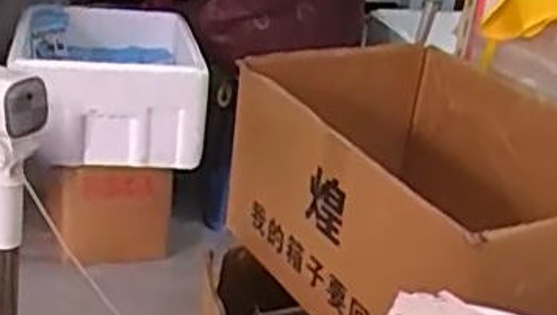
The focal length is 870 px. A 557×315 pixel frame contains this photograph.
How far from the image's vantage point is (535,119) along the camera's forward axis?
1201 mm

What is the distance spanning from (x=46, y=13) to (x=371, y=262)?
1164 mm

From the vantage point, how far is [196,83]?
5.796 ft

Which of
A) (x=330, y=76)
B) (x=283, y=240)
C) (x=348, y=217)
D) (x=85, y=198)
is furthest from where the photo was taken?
(x=85, y=198)

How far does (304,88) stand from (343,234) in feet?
1.07

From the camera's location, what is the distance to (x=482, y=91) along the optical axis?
1.26 metres

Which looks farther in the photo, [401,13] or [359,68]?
[401,13]

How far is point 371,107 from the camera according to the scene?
52.32 inches

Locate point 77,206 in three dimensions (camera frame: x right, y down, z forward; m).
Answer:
(-0.435, 0.105, 1.861)

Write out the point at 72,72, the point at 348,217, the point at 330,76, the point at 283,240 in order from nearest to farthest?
the point at 348,217
the point at 283,240
the point at 330,76
the point at 72,72

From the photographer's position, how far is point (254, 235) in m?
1.21

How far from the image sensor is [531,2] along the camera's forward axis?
1260mm

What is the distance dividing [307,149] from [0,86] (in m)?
0.43

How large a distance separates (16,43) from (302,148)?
2.860 feet

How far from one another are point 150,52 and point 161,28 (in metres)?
0.10

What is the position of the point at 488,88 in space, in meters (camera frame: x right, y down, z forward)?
(0.298, -0.097, 1.261)

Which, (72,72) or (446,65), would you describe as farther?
(72,72)

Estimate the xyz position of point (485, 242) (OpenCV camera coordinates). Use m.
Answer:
(0.193, 0.079, 0.820)

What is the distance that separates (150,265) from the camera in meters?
1.99

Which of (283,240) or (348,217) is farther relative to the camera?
(283,240)

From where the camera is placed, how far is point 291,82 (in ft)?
4.13

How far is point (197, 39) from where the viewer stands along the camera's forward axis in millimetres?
1990

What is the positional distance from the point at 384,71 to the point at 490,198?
0.24 meters
